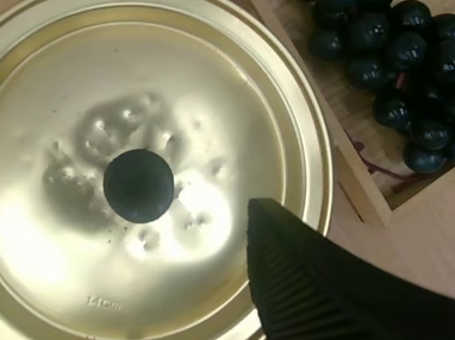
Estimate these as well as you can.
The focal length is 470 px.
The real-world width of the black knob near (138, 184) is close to 2.5 centimetres.
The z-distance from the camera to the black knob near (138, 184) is 16.3 centimetres.
